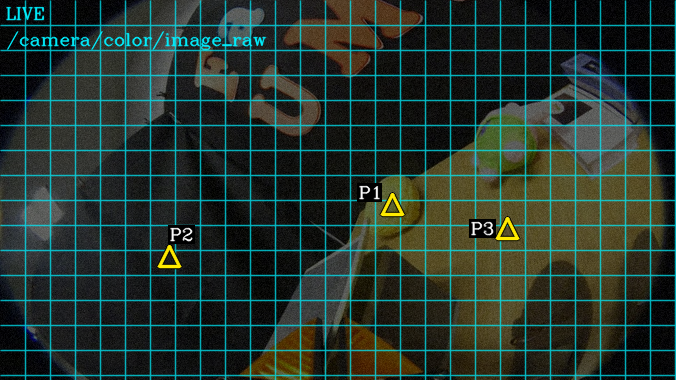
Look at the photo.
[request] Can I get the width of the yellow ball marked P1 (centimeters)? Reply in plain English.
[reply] Best guess: 14.3 cm.
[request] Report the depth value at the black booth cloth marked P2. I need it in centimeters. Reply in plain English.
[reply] 83.8 cm, roughly.
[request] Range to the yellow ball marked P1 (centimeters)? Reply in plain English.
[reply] The depth is 51.6 cm.
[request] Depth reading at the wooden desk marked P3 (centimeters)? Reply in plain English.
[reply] 28.6 cm.
